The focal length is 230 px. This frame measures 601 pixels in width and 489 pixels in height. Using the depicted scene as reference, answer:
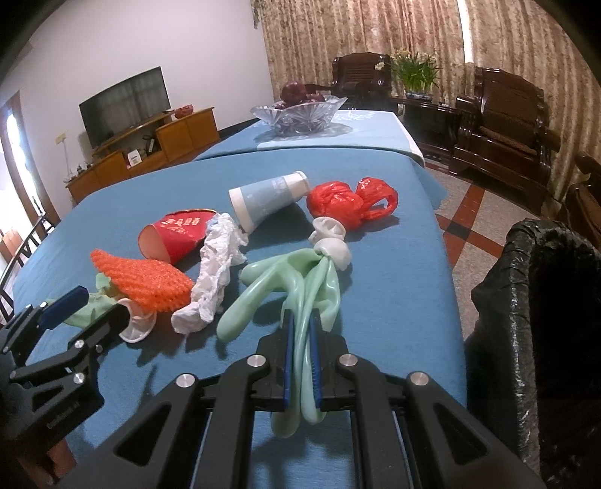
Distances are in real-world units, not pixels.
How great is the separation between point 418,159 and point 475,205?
1.070 meters

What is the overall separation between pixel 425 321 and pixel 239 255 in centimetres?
16.1

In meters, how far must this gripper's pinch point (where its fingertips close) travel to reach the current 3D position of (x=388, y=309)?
0.070

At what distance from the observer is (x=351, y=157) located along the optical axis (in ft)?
1.263

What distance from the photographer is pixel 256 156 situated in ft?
1.486

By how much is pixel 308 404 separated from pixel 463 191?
5.334ft

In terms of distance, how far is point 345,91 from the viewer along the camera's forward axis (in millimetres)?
1585

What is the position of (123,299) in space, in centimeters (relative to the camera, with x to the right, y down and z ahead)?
(-14.2, 3.4, 14.2)

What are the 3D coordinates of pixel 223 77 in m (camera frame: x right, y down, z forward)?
(-1.147, -2.650, 2.508)

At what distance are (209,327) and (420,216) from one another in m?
0.240

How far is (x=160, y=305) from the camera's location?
0.494 ft

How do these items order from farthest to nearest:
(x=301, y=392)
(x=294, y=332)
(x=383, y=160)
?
(x=383, y=160)
(x=294, y=332)
(x=301, y=392)

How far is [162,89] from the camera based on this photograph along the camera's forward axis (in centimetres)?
192.6

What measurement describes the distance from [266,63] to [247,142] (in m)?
3.701

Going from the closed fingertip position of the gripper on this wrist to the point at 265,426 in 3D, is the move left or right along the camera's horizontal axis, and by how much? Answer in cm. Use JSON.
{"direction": "left", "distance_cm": 2.2}

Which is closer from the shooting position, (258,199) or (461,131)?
(258,199)

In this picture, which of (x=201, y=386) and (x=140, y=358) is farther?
(x=140, y=358)

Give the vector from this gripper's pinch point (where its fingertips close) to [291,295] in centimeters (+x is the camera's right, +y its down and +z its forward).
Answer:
(-0.7, -1.5, 0.2)

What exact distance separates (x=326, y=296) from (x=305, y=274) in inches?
0.89

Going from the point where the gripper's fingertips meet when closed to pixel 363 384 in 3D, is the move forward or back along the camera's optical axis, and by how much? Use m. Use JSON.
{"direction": "back", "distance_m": 0.066}

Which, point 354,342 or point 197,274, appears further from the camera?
point 197,274

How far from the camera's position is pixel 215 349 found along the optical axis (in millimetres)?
153

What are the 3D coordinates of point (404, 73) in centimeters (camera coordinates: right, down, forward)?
(85.2, -149.8, 130.4)

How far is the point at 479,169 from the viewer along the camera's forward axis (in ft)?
3.911

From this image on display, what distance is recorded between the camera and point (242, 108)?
3012 mm

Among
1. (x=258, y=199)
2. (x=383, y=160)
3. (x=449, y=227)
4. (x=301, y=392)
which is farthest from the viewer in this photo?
(x=449, y=227)

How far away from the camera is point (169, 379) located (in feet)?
0.440
